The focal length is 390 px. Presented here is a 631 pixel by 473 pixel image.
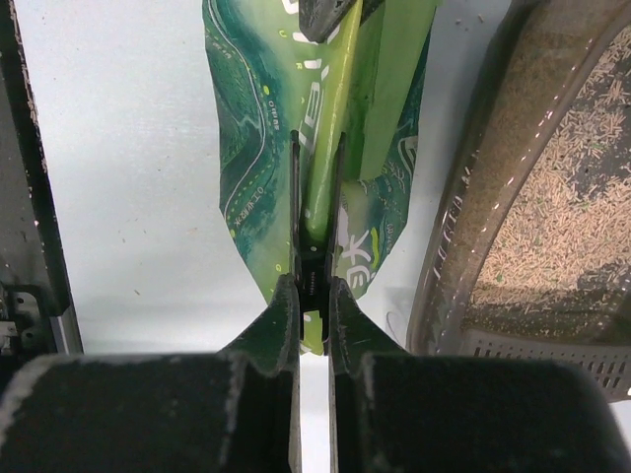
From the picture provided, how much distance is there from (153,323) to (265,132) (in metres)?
0.279

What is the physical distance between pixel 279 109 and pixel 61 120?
0.234m

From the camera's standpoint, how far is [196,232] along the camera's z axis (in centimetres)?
34.9

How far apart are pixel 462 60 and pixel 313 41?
221 mm

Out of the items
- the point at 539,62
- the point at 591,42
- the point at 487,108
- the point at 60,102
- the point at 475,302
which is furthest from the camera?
the point at 475,302

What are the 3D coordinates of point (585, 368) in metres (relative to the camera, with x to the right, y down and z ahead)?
(0.238, 0.116, 0.342)

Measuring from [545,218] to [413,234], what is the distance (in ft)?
0.401

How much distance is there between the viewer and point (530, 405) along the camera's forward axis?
31mm

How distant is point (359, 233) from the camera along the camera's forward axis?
19.5 cm

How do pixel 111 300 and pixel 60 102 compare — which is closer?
pixel 60 102

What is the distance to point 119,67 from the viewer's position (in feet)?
0.952

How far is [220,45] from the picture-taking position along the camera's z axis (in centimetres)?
19.7

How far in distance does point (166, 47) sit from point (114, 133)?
0.081 m

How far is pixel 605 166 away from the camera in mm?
341

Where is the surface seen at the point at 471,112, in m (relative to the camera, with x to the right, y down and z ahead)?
(0.105, -0.087, 0.264)

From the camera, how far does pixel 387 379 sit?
0.032m

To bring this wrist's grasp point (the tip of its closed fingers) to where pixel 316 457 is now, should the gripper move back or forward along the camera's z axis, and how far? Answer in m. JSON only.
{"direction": "back", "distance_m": 0.045}

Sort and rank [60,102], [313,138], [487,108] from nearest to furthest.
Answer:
1. [313,138]
2. [487,108]
3. [60,102]

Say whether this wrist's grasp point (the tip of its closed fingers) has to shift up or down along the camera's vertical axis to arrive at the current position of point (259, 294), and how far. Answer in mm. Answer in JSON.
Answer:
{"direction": "down", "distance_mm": 38}

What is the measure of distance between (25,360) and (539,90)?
0.492m

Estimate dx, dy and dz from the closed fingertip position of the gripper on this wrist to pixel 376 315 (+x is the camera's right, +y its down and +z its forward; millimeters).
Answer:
(59, 63, 249)

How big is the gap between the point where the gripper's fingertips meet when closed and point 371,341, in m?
0.067

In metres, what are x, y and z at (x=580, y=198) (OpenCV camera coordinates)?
(0.241, -0.037, 0.353)

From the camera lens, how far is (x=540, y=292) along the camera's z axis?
391 mm

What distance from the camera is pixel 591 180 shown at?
0.347m

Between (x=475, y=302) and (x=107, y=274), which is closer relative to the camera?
(x=107, y=274)

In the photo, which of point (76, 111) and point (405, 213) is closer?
point (405, 213)
